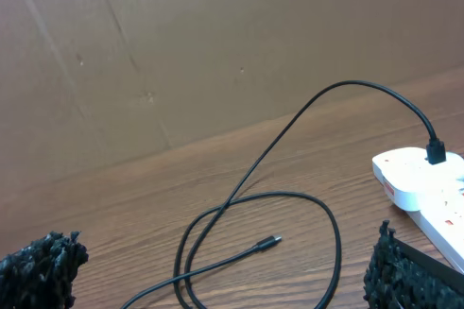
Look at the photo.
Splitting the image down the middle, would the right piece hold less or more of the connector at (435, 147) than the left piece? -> More.
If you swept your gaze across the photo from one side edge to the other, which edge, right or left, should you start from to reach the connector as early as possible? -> Right.
